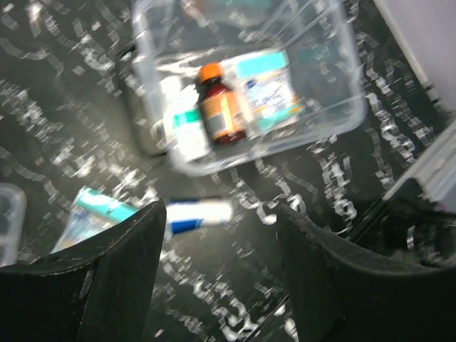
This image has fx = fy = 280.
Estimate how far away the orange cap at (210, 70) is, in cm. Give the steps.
Physical size ≈ 2.7 cm
Edges: (200, 74), (221, 68)
Size in the image = sqrt((221 - 200)^2 + (74 - 68)^2) = 22 px
Depth = focal length * physical size / size in the image = 280 * 2.7 / 22 = 34.4 cm
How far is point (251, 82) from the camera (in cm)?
36.0
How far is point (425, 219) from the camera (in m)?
0.368
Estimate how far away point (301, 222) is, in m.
0.110
